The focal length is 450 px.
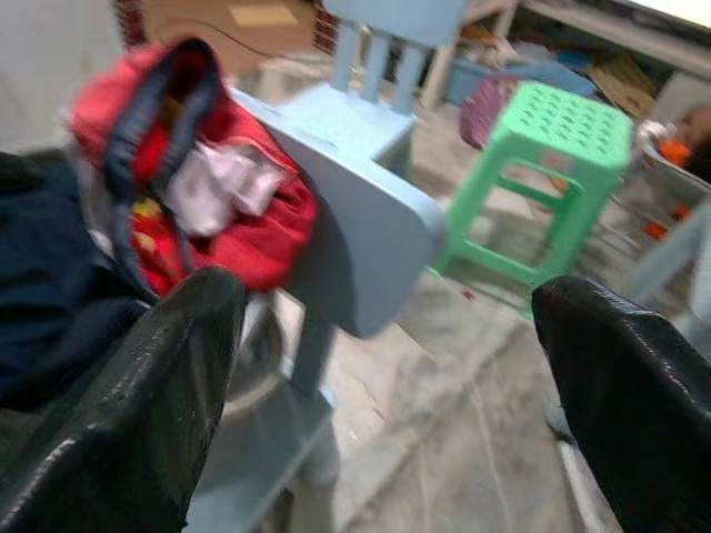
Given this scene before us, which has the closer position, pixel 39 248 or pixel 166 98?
pixel 39 248

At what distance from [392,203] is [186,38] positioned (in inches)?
8.06

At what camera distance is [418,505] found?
0.826 m

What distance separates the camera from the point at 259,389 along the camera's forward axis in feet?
1.210

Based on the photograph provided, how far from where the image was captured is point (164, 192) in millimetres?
340

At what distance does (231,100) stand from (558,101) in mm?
832

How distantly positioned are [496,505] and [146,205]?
32.39 inches

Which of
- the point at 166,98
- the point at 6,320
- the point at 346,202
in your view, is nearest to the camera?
the point at 6,320

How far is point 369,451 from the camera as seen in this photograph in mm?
873

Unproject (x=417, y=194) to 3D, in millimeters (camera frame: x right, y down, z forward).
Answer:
(51, -59, 380)

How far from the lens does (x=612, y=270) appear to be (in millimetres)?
1211

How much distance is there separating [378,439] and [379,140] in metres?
0.632

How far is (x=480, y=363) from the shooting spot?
101.4cm

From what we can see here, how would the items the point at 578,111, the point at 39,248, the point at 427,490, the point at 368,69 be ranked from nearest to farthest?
1. the point at 39,248
2. the point at 427,490
3. the point at 578,111
4. the point at 368,69

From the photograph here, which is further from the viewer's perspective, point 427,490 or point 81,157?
point 427,490

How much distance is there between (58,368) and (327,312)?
0.889 feet

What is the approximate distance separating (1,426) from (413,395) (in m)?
0.805

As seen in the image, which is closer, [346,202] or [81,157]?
[81,157]

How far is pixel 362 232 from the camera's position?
0.409 metres

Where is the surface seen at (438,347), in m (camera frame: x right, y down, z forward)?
(0.185, 0.188, 1.029)

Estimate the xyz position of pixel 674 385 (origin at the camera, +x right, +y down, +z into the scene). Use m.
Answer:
(0.043, 0.016, 0.061)

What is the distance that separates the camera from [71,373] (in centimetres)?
25.5

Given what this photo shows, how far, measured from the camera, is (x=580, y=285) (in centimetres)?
8.9
